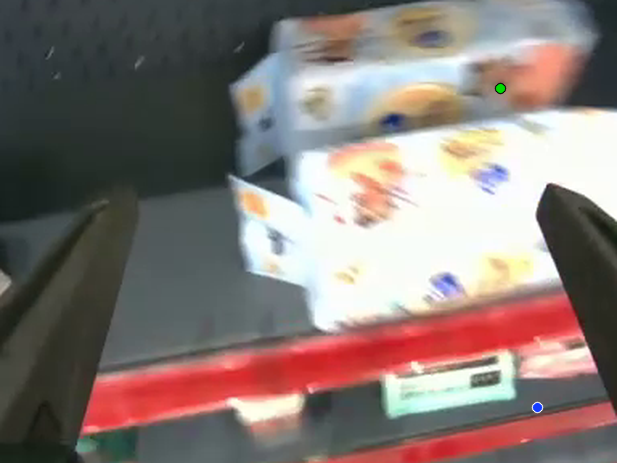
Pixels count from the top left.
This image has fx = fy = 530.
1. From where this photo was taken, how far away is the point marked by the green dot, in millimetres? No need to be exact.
Roughly 384 mm
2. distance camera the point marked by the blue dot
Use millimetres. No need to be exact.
Roughly 697 mm
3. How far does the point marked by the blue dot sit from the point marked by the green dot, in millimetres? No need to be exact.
Roughly 483 mm
